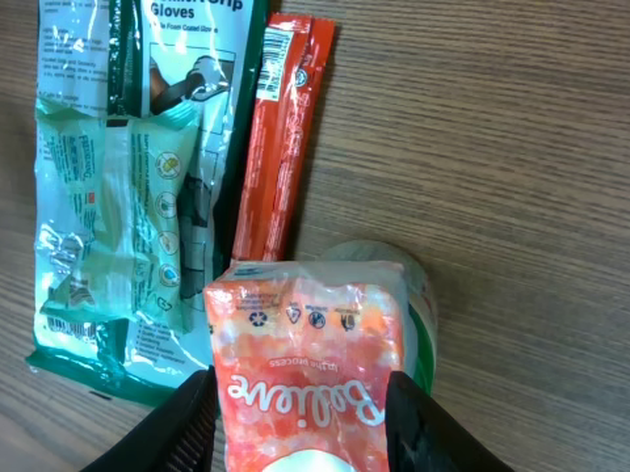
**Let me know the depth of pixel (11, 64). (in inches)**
9.9 in

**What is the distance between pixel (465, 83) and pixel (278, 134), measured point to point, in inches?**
3.4 in

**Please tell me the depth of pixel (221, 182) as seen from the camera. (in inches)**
8.4 in

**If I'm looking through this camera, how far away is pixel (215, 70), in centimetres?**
20.1 cm

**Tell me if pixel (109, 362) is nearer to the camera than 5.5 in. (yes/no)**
no

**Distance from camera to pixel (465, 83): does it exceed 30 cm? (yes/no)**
no

